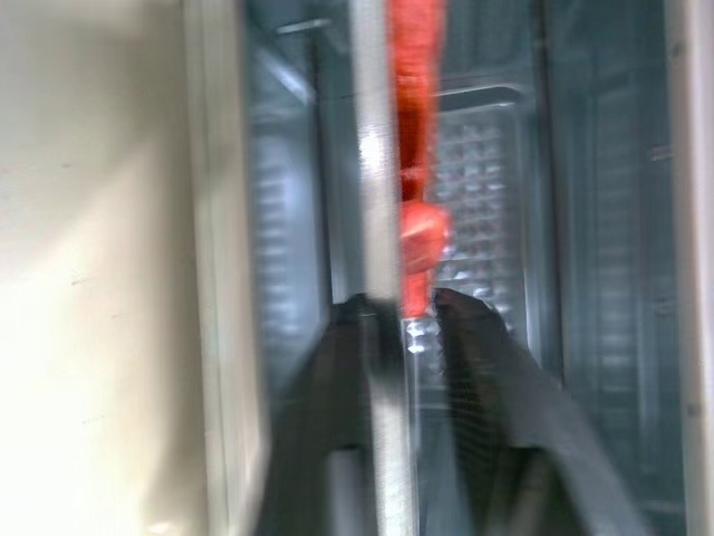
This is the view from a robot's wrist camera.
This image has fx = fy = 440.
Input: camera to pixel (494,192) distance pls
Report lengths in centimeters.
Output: 32.8
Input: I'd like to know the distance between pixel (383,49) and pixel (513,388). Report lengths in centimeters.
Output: 7.0
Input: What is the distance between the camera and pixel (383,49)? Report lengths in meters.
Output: 0.091
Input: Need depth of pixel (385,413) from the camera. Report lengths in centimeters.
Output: 8.1
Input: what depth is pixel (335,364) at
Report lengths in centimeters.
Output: 7.2
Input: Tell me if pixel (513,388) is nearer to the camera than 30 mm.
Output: no
